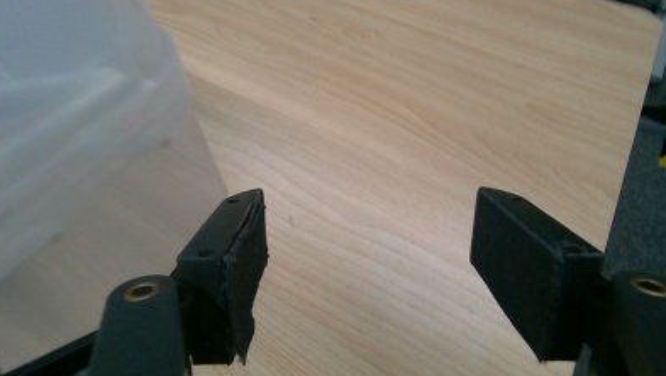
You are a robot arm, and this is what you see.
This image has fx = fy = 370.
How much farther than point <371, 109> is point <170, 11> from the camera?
8.3cm
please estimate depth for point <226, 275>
6.9cm
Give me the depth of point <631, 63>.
31.5cm
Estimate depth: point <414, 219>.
24.0cm
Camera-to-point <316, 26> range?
35.5cm
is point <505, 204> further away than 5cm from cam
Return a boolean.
true
